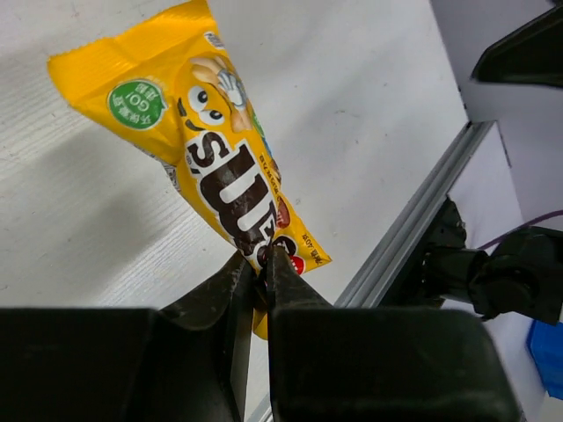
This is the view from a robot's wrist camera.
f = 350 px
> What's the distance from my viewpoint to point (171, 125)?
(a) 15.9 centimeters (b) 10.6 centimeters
(b)
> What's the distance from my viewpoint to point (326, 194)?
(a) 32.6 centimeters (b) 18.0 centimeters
(a)
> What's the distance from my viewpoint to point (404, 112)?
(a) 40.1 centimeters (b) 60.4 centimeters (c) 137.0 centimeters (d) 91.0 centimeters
(a)
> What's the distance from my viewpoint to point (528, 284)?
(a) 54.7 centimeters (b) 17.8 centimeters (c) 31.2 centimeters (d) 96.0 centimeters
(c)
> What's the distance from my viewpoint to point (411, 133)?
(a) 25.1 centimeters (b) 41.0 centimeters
(b)
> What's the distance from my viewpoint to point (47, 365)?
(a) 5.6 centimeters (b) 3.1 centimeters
(b)
